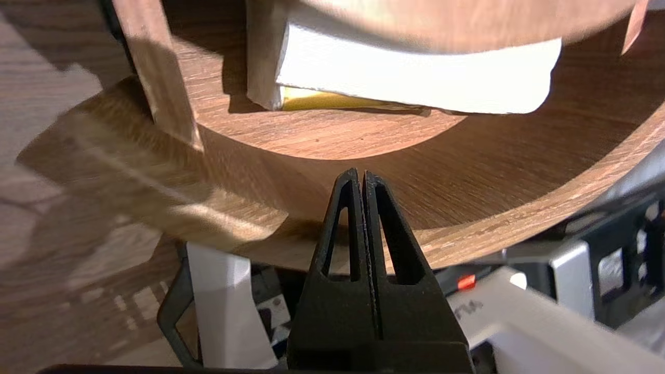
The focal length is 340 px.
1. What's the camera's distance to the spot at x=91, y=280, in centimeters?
66.0
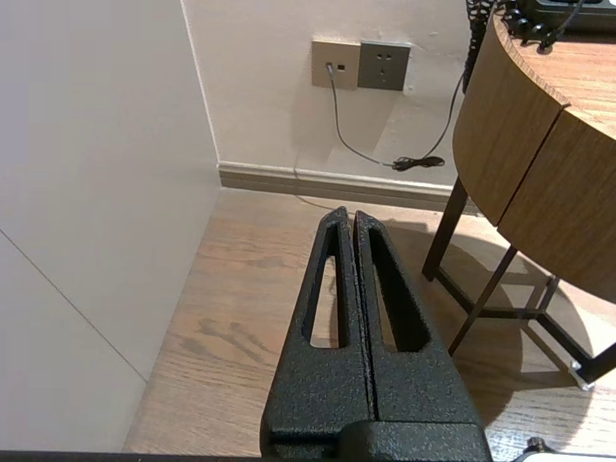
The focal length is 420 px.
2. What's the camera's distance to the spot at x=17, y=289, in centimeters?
43.7
